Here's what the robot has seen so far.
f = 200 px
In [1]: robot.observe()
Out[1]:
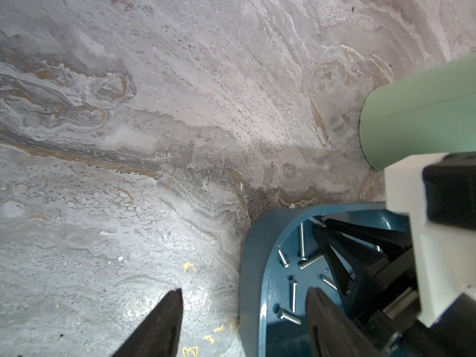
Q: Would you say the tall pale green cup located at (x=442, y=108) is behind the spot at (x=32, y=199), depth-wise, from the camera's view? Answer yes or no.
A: Yes.
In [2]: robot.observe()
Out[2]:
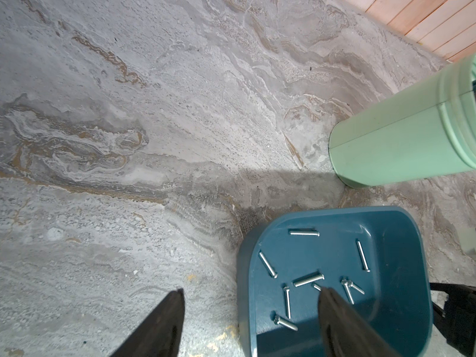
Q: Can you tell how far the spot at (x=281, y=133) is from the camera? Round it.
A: 10 inches or so.
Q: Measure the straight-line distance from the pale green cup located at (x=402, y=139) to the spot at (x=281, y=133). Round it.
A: 5 inches
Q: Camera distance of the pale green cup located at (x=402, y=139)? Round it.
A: Somewhere near 8 inches.
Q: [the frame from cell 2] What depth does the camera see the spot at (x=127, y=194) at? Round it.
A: About 8 inches.
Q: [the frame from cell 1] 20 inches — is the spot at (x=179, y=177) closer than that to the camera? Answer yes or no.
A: Yes.
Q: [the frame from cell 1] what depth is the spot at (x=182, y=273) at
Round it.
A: About 7 inches from the camera.
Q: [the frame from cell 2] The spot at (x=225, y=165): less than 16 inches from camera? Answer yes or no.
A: Yes.
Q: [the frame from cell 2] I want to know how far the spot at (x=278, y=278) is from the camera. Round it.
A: The camera is 9 inches from the spot at (x=278, y=278).
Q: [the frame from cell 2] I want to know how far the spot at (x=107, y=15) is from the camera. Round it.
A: About 8 inches from the camera.
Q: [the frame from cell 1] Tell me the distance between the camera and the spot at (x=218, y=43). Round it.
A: It's about 7 inches away.
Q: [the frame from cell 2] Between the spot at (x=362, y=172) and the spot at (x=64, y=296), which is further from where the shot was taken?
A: The spot at (x=362, y=172) is the farther one.
